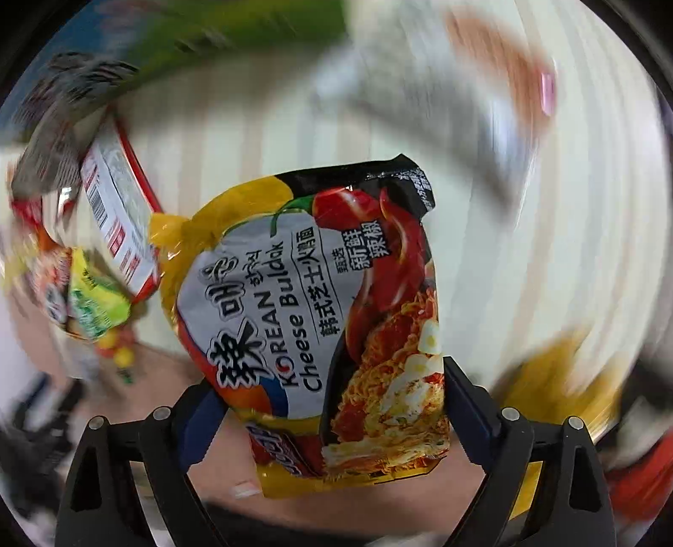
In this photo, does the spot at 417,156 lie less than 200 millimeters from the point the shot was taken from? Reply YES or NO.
YES.
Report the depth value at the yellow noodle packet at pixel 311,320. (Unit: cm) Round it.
Roughly 7 centimeters.
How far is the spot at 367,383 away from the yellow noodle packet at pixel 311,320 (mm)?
Roughly 27 millimeters.
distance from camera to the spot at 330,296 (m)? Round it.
Roughly 0.07 meters.
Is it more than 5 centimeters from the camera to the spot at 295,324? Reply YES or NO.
YES.
